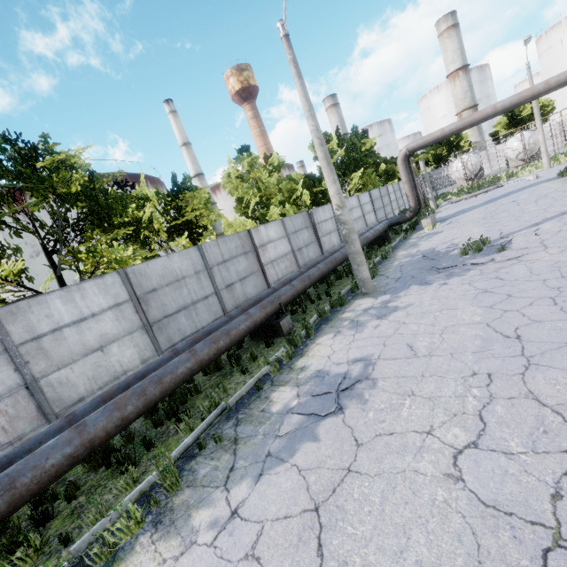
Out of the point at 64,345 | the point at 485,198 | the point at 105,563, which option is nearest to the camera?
the point at 105,563

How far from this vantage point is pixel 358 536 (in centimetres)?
287

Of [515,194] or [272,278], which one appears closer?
[272,278]

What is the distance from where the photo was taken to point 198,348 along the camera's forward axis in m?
6.70

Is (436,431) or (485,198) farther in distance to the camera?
(485,198)

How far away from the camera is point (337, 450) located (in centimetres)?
399

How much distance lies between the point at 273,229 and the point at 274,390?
9673mm

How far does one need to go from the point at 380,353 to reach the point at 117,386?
569cm

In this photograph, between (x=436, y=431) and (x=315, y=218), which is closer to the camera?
(x=436, y=431)

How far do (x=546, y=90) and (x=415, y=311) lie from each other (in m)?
14.9

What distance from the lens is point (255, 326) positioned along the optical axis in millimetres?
8102

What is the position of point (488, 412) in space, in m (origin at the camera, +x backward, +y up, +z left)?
(-3.69, -1.68, -2.67)

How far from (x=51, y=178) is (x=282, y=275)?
30.7 feet

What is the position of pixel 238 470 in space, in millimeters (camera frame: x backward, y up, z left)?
(-4289, -2835, 677)

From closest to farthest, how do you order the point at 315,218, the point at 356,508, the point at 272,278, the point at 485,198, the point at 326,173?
the point at 356,508, the point at 326,173, the point at 272,278, the point at 315,218, the point at 485,198

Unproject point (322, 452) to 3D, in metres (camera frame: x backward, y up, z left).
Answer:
(-4.05, -2.41, -0.56)

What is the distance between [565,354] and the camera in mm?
4145

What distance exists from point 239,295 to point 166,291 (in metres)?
3.22

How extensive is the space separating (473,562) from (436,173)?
201ft

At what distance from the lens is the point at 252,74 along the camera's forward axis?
2682 inches

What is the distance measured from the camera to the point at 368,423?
427cm

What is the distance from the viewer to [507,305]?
6.02 meters

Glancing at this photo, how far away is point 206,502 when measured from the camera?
394 cm
